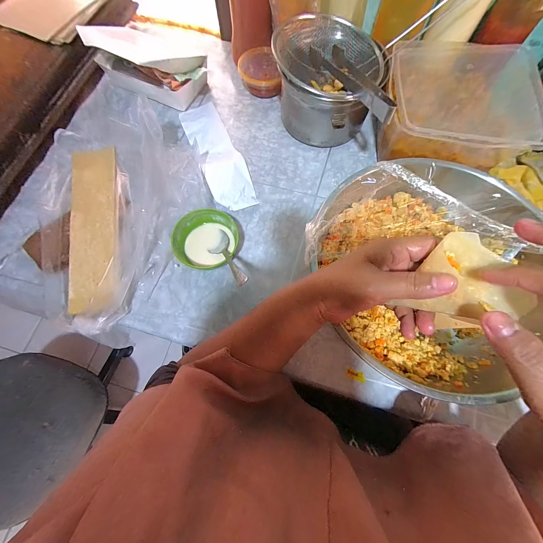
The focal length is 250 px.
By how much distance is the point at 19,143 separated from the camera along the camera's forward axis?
1.300 ft

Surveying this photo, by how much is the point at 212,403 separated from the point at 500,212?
1.364 feet

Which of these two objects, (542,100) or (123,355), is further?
(123,355)

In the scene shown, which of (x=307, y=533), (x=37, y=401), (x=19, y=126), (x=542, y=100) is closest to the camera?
(x=307, y=533)

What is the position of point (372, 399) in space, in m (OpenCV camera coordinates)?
(0.132, 0.168, 0.321)

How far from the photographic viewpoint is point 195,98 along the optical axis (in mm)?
483

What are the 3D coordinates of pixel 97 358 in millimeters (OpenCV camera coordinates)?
(-756, 379, 1067)

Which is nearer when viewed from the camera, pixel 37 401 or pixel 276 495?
pixel 276 495

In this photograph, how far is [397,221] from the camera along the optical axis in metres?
0.368

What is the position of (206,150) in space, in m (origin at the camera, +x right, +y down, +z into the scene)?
(-0.117, -0.219, 0.444)

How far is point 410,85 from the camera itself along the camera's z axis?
398 millimetres

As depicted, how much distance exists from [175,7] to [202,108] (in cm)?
52.4

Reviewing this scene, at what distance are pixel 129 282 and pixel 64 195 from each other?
20.6 cm

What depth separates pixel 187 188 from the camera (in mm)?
405

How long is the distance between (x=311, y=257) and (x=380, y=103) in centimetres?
22.1

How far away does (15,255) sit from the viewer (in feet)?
1.289

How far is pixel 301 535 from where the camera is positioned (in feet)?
0.554

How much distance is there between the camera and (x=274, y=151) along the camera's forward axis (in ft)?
1.486

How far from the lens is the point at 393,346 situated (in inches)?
11.86

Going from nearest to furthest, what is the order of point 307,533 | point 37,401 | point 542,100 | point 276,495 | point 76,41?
point 307,533
point 276,495
point 542,100
point 76,41
point 37,401

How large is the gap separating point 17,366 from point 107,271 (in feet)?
2.469

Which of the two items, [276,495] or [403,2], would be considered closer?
[276,495]

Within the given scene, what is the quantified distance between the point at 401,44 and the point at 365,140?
137mm
